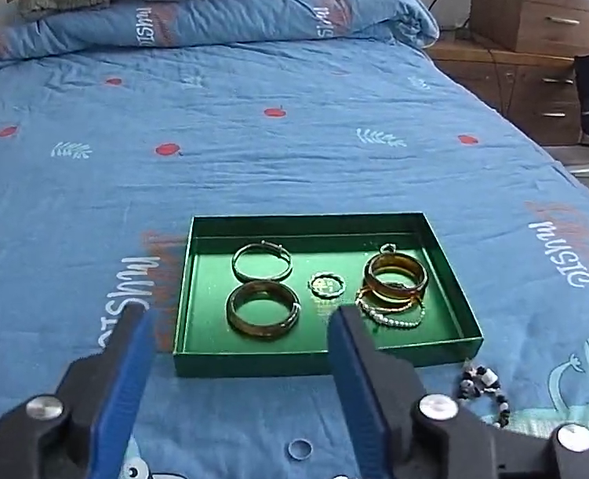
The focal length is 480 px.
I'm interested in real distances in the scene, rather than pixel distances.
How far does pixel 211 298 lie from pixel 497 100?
1690 millimetres

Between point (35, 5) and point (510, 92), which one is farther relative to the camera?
point (510, 92)

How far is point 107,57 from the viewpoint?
1256mm

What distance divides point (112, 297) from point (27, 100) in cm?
77.2

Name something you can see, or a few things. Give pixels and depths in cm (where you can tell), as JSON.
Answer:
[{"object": "small ring", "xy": [325, 285]}, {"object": "brown bangle", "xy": [263, 308]}, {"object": "pearl strand", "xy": [393, 315]}, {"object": "blue bedspread", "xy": [248, 146], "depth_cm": 82.4}, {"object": "green tray", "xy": [452, 279], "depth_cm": 53.0}, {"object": "thin metal bangle", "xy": [263, 263]}]

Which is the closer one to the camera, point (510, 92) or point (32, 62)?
point (32, 62)

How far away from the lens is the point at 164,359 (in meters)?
0.46

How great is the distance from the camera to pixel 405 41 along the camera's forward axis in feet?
4.88

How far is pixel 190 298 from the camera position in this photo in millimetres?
523

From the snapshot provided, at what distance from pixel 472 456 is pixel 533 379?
450 millimetres

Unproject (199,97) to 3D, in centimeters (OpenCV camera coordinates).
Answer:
(-20.6, -30.9, 100.9)

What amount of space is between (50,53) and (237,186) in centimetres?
96.4

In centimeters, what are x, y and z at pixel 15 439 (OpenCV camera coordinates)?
(-4.5, 3.5, 6.6)

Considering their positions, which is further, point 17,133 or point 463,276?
point 17,133

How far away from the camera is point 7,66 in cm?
122.1

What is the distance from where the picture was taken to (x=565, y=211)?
70.2 cm

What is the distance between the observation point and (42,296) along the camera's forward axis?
19.96 inches

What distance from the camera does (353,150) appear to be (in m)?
0.83
